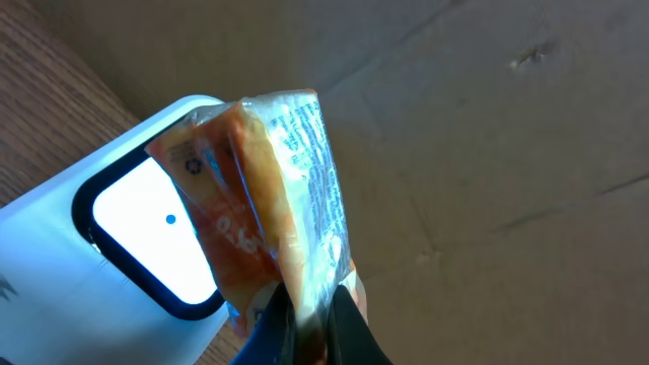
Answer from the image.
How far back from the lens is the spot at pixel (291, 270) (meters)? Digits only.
0.076

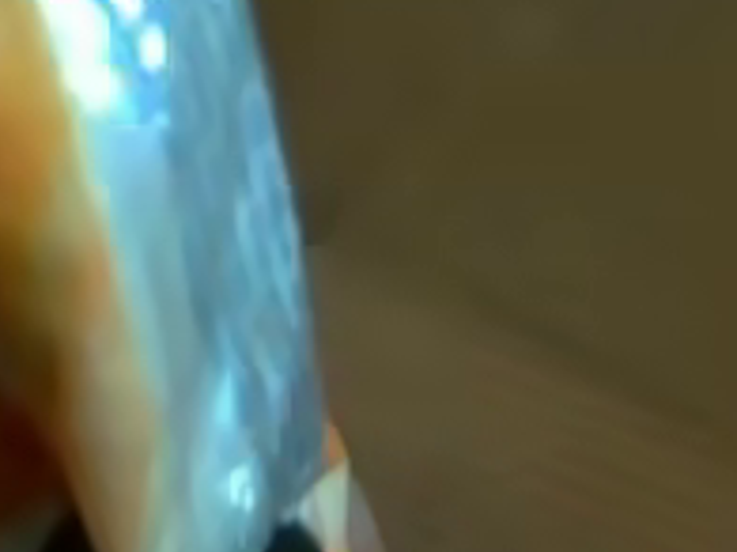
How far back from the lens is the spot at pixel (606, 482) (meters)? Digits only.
0.410

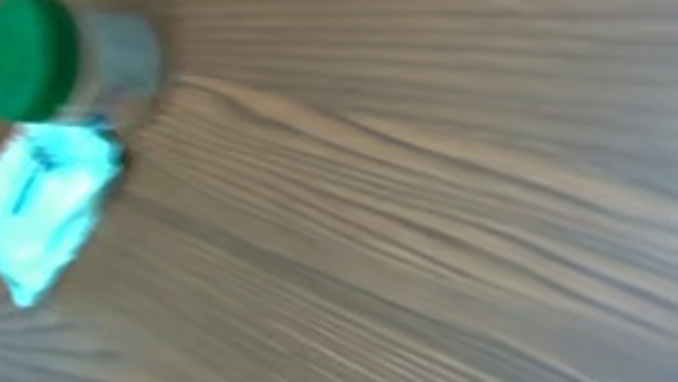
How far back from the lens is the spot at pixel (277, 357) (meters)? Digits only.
0.393

